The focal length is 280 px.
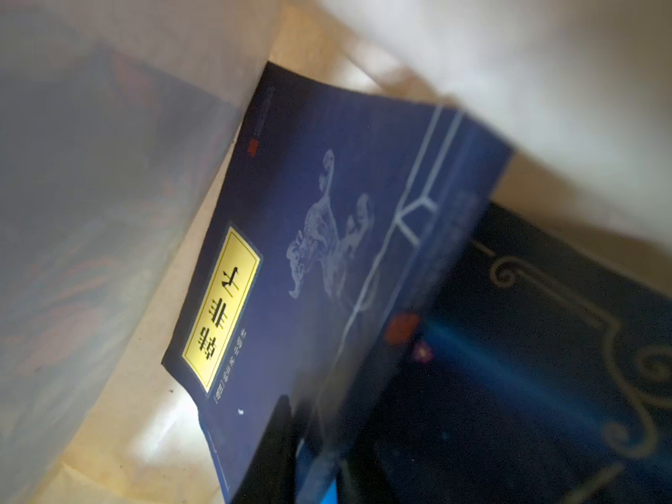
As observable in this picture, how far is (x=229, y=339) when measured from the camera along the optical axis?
4.72 inches

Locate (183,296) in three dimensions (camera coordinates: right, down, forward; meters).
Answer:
(-0.081, 0.022, 0.143)

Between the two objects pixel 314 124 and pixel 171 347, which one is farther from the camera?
pixel 171 347

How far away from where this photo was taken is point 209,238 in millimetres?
132

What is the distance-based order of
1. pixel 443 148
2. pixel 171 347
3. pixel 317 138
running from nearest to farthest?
pixel 443 148 → pixel 317 138 → pixel 171 347

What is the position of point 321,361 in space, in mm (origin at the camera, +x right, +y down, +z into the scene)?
(-5, 31, 86)

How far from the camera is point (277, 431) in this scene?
76mm

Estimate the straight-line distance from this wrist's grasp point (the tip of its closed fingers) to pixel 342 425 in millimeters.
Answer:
20

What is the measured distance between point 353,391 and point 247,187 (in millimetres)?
85

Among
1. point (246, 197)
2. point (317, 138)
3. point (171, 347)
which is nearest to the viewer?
point (317, 138)

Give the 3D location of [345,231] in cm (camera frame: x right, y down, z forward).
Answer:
(0.3, -0.6, 8.4)

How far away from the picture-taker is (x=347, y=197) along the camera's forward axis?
0.279 ft

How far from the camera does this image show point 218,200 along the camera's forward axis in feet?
0.426

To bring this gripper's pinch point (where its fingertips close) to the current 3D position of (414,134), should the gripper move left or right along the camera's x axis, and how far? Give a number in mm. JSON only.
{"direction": "right", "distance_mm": 26}

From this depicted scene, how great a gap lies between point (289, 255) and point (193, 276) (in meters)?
0.068

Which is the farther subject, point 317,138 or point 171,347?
point 171,347

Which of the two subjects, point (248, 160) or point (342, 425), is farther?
point (248, 160)

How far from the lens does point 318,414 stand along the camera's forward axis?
8.3 centimetres

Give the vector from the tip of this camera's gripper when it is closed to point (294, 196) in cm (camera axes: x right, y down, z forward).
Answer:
(-0.8, -6.8, 0.6)

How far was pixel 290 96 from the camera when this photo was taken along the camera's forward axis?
10.6 cm

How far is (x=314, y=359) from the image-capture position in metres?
0.088

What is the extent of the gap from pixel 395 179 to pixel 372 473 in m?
0.065

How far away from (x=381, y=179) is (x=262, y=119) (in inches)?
2.61

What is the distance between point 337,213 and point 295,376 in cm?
5.2

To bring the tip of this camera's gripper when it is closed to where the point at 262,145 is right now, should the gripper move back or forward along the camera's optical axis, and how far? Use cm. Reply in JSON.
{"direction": "forward", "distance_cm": 1.9}

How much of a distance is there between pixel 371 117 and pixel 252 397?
10.2 cm

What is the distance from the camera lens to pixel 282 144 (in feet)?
0.352
